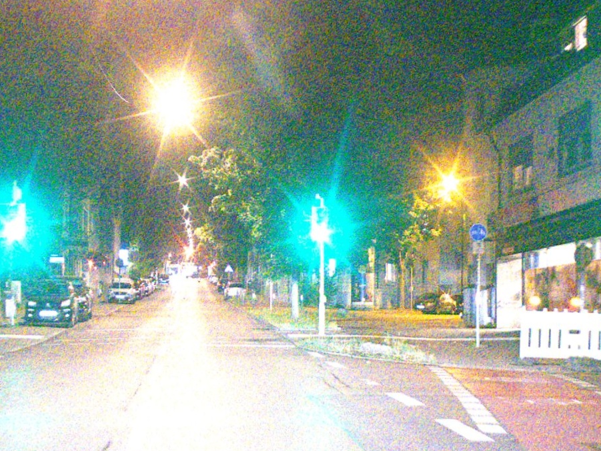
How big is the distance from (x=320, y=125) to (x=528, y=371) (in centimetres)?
1748

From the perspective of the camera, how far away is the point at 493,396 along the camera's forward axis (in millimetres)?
14838

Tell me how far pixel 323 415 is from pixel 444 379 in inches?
224

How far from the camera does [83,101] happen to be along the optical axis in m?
60.9

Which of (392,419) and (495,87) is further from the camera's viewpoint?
(495,87)

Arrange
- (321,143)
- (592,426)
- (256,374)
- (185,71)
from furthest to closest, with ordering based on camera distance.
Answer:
(185,71) → (321,143) → (256,374) → (592,426)

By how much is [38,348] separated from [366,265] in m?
42.4

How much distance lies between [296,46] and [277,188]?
1331 cm

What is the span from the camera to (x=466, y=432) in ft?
36.8

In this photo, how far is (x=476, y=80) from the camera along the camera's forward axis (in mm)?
47466

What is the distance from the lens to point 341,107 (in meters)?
37.9

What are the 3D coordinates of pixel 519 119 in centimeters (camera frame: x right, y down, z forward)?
(721, -333, 3606)

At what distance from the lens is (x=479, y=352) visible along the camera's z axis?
25231mm

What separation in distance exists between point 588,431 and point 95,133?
49.9 m

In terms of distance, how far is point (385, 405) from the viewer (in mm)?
13663

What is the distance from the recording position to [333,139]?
1445 inches

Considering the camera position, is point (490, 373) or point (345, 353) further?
point (345, 353)

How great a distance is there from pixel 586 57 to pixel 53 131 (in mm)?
40011

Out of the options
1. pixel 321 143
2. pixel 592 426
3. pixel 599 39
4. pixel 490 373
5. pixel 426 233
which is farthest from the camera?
pixel 426 233

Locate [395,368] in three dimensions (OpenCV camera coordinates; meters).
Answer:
(1.78, 2.55, 20.14)

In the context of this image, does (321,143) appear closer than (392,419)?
No

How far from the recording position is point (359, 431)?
11185 mm

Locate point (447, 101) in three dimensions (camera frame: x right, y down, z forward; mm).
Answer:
(9704, -7785, 72174)
